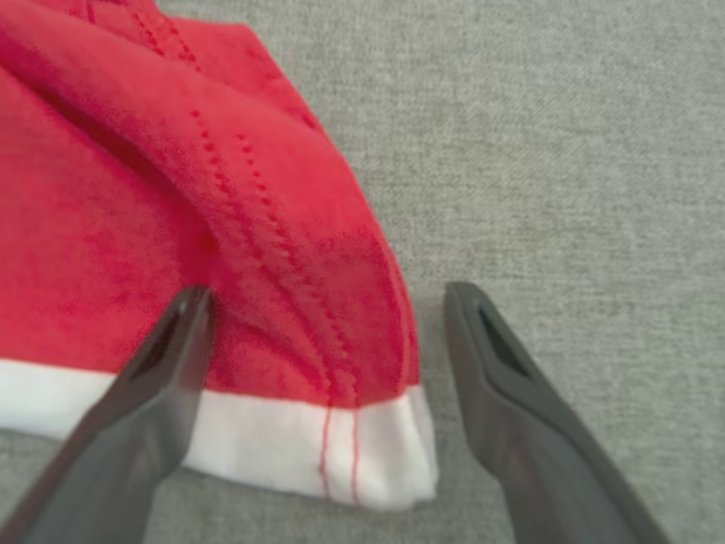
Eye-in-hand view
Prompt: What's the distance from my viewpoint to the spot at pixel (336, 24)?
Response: Approx. 0.129 m

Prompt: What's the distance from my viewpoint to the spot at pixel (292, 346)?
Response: Approx. 0.095 m

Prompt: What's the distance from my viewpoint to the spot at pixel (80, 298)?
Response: Approx. 0.095 m

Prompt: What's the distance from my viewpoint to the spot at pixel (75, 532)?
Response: Approx. 0.059 m

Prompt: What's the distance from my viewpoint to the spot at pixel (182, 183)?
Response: Approx. 0.093 m

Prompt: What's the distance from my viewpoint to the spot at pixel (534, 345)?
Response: Approx. 0.105 m

